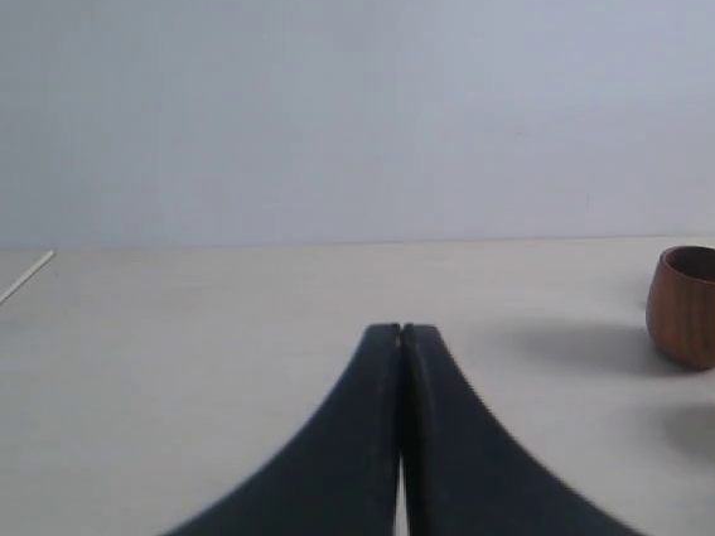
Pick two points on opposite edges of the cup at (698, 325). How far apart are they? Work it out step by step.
Physical span ≈ 9.7 cm
Edges: (698, 246), (698, 370)
Span in pixels = 370 - 246 = 124 px
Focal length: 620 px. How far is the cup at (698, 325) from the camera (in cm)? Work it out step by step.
Distance from the camera = focal length · physical span / span in pixels = 620 · 9.7 / 124 = 48.5 cm
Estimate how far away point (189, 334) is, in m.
0.538
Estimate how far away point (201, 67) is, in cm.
62.3
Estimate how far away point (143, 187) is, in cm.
67.2
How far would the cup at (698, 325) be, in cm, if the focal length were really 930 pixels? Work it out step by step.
Distance from the camera = focal length · physical span / span in pixels = 930 · 9.7 / 124 = 72.8 cm
